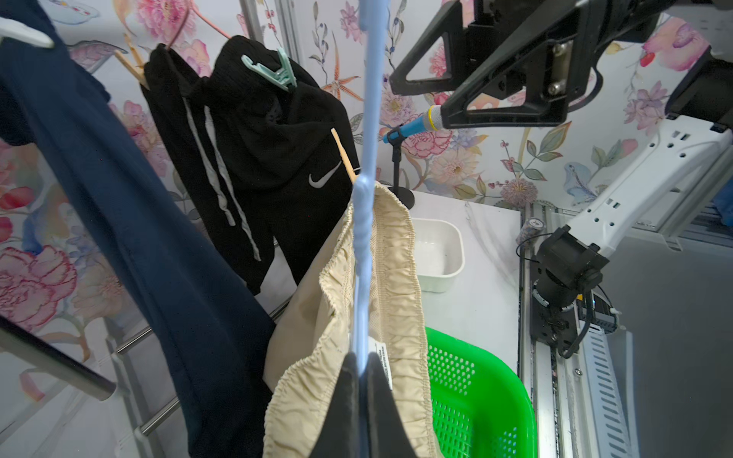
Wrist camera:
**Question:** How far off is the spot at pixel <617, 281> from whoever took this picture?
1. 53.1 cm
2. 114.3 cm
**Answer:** 1

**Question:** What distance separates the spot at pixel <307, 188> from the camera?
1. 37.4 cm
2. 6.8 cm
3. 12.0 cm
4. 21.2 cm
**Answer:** 1

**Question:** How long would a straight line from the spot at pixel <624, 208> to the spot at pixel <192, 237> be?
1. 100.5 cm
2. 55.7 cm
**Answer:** 2

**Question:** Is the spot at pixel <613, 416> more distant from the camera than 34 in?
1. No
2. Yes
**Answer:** 1

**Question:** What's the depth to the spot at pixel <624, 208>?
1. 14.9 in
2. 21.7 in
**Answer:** 1

